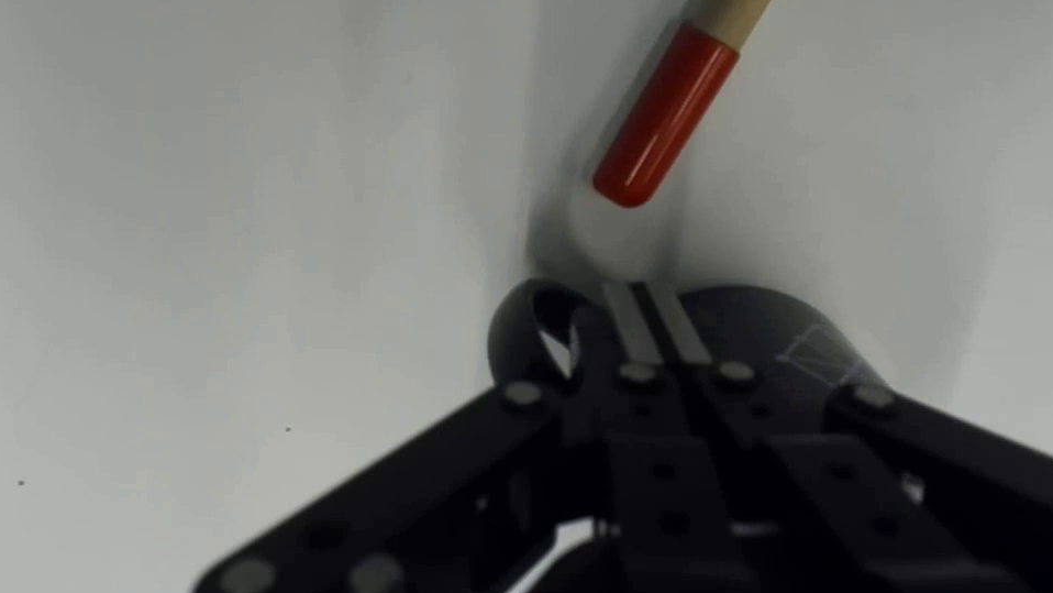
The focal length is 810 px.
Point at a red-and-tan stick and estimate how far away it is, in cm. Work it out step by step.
Pixel: (664, 114)
Edge pixels: (700, 4), (749, 34)
Size in the image = √((749 − 700)² + (34 − 4)²) = 57 px
True size ≈ 1.4 cm
Distance from the camera = focal length × true size / size in the image = 810 × 1.4 / 57 = 19.9 cm
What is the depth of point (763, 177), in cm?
22.5
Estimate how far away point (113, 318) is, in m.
0.256
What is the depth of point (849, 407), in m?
0.122
